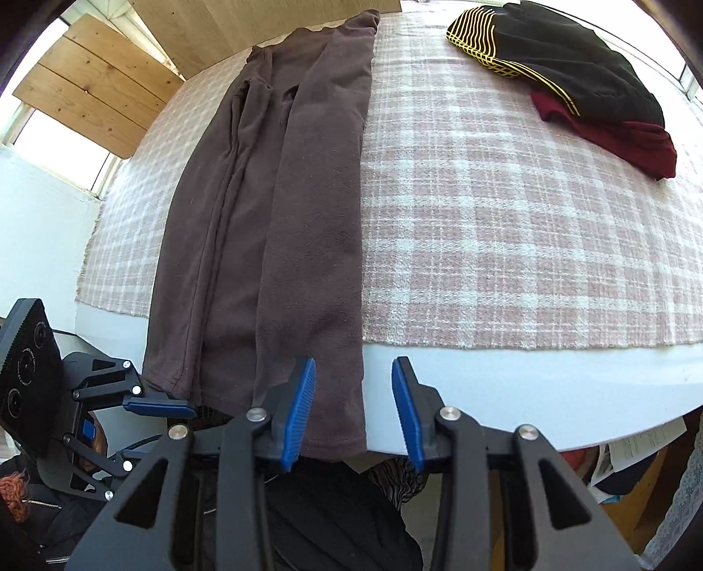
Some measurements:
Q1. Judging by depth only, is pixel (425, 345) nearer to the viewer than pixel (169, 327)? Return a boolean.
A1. true

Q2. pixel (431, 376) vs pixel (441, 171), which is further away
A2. pixel (441, 171)

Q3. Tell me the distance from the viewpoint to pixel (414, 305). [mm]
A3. 193 mm

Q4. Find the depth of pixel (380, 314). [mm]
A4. 200 mm

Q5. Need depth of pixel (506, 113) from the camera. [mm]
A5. 205 mm

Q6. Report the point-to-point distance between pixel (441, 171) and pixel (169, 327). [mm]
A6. 297 mm

